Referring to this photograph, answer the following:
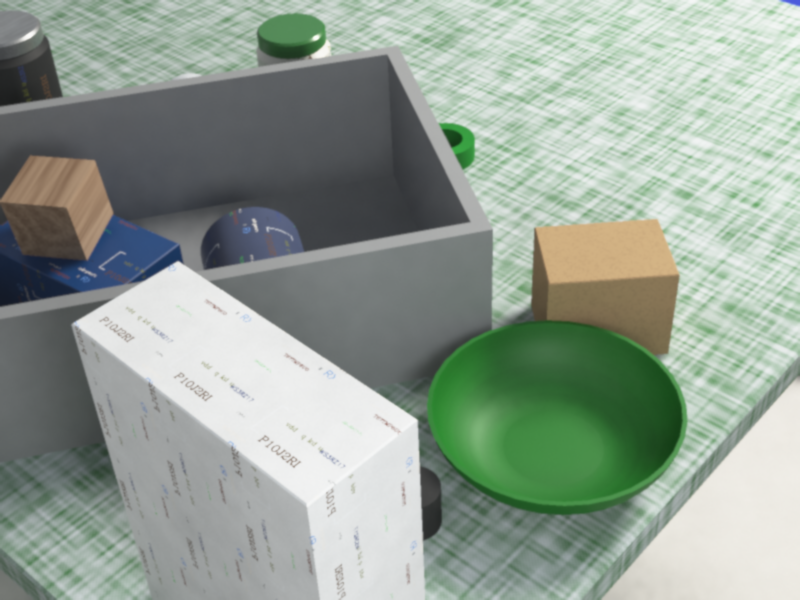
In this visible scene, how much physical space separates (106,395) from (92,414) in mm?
229

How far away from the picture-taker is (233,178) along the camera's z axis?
0.983 meters

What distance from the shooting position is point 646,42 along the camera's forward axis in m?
1.189

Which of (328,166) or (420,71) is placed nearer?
(328,166)

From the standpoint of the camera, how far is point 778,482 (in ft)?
5.394

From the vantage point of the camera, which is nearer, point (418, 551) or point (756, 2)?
point (418, 551)

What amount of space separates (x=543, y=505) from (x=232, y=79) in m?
0.436

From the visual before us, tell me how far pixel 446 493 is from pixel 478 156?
388 millimetres

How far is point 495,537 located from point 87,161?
0.388 m

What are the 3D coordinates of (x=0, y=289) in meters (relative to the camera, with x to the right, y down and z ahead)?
(-0.300, -0.008, 0.883)

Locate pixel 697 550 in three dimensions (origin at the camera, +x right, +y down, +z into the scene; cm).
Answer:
(39.6, 33.3, 156.1)

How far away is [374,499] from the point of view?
0.491 m

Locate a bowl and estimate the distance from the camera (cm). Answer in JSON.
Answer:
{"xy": [557, 416], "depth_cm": 79.0}

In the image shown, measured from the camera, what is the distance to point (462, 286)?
785mm

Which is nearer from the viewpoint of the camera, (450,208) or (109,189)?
(450,208)

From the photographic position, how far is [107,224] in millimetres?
870

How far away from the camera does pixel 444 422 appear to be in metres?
0.762

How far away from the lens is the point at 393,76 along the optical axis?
93.6cm
